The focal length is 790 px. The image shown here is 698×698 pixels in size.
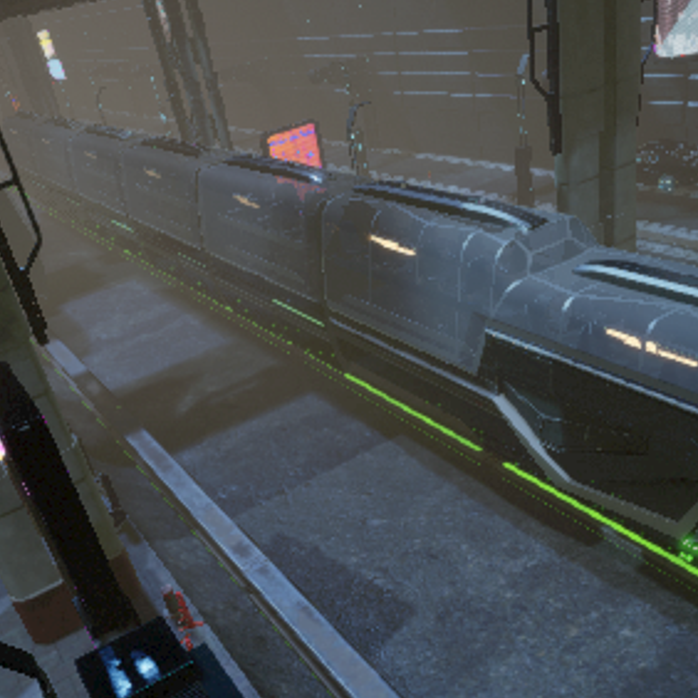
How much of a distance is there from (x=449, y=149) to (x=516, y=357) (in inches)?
1207

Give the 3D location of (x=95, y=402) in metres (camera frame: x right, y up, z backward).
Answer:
(-8.03, -1.84, -25.04)

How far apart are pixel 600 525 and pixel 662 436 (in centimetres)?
419

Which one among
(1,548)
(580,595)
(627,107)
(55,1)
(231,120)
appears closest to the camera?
(1,548)

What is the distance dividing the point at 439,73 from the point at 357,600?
32951 millimetres

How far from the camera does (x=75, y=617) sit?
14564mm

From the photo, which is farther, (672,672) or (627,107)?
(627,107)

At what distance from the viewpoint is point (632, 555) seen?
1557cm

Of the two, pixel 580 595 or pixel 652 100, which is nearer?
pixel 580 595

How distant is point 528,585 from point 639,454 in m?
3.73

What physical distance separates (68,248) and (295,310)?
26.9 meters

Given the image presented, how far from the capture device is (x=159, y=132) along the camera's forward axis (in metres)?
71.1

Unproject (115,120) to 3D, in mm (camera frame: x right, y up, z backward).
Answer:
(-23540, 22128, -84200)

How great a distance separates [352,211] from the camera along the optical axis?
21703 millimetres

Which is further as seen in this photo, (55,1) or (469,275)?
(55,1)

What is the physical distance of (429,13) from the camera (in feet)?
138

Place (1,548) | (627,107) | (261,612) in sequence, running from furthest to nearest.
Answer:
1. (627,107)
2. (261,612)
3. (1,548)

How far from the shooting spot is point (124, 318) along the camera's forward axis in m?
33.9

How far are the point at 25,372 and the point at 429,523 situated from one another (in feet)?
30.2

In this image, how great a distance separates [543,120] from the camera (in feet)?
124

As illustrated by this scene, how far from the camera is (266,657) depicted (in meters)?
14.3

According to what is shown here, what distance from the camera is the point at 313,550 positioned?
17.5 m

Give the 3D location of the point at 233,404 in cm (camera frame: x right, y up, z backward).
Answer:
(-361, -190, -2481)
